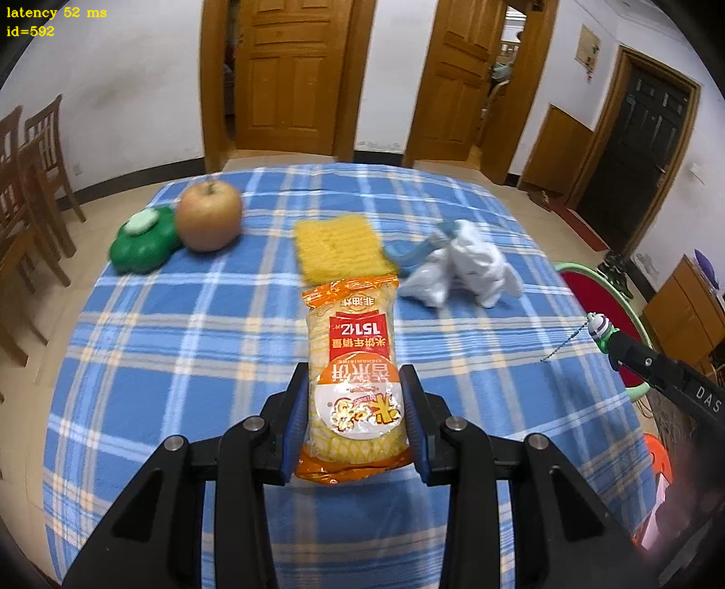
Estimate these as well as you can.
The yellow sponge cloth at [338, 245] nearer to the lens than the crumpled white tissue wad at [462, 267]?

No.

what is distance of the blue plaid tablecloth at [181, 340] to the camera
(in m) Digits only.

0.173

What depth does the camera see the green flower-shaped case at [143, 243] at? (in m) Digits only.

0.202

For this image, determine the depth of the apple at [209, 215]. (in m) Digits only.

0.205

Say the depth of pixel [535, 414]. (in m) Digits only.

0.170

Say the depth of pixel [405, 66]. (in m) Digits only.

1.228

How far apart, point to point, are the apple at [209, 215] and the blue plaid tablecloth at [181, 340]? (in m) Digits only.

0.106

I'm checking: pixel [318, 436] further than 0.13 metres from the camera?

No.

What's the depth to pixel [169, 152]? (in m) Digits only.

1.306

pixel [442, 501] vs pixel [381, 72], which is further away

pixel [381, 72]

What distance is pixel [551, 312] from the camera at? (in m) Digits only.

0.248

